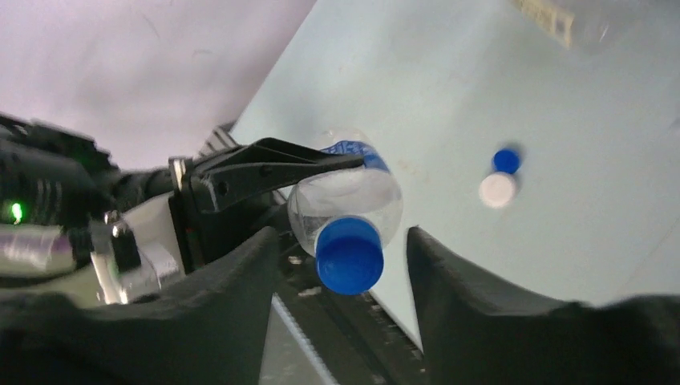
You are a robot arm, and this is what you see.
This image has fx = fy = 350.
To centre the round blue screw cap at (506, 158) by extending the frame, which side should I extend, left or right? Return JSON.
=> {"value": "right"}
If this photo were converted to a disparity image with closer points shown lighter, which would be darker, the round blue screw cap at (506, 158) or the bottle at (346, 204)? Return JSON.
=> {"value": "the round blue screw cap"}
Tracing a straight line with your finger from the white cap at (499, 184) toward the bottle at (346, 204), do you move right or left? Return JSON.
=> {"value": "left"}
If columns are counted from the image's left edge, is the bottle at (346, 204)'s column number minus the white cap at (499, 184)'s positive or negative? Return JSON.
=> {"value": "negative"}
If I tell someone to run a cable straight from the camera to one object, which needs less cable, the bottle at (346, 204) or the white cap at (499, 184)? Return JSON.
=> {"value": "the bottle"}
